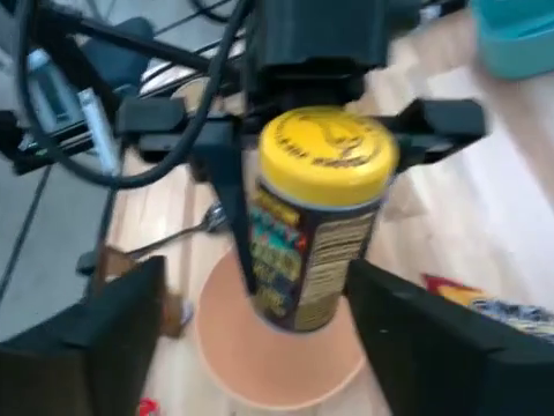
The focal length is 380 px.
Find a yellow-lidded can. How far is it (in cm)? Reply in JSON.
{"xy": [329, 155], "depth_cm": 12.6}
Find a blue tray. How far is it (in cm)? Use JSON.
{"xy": [531, 53], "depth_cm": 36.1}
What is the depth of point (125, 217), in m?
0.551
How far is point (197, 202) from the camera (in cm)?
50.2
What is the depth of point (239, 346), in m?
0.330
